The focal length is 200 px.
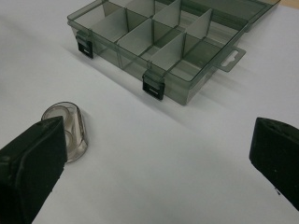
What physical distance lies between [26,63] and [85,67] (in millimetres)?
87

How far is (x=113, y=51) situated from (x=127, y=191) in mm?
160

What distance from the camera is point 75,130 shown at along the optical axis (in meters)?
0.193

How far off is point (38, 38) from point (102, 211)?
0.277 m

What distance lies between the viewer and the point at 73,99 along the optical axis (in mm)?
237

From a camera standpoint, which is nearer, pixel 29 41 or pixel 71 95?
pixel 71 95

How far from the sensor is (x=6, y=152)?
58mm

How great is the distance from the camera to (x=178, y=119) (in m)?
0.218

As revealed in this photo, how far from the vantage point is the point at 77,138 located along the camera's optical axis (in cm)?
18.9

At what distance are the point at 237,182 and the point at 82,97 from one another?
184 mm

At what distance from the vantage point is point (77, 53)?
0.284 meters

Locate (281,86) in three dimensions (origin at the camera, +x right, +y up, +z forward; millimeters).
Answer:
(153, 30, 241)

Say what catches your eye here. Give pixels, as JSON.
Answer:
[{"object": "case", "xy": [68, 131]}]

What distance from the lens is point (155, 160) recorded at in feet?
0.631

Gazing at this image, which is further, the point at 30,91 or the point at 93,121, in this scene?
the point at 30,91

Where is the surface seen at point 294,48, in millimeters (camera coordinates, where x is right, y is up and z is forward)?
(193, 86, 280)

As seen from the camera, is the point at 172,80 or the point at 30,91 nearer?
the point at 172,80

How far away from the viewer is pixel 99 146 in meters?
0.202
